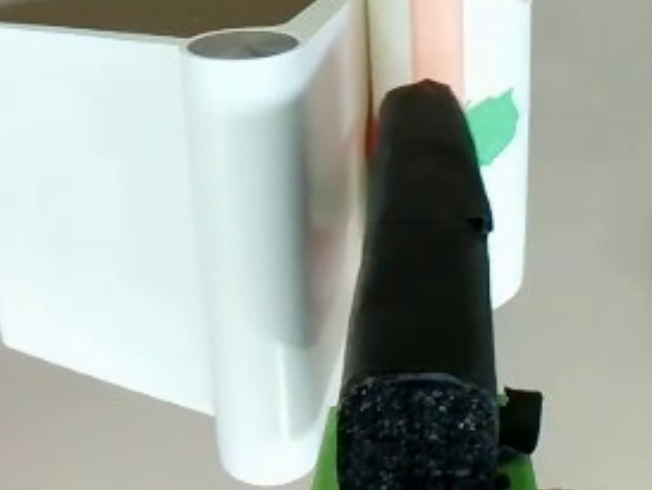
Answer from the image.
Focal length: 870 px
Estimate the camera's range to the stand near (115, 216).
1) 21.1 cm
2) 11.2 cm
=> 1
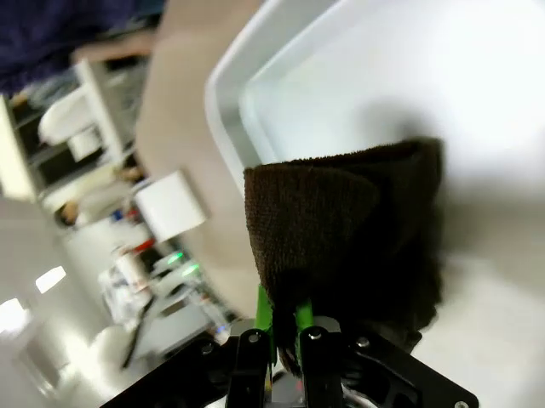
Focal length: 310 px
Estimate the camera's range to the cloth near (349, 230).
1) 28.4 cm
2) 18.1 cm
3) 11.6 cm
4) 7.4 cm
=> 3
